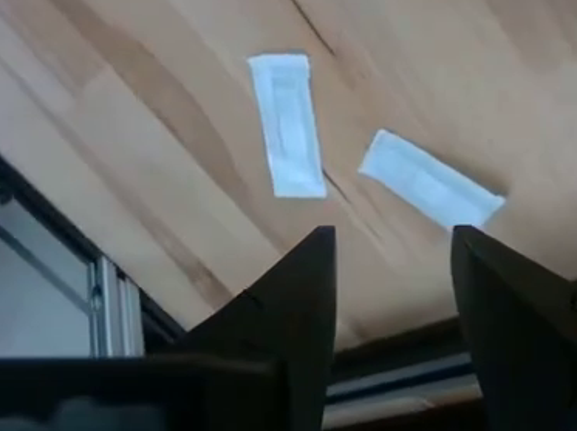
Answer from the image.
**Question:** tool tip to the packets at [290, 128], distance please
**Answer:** Roughly 3.7in.

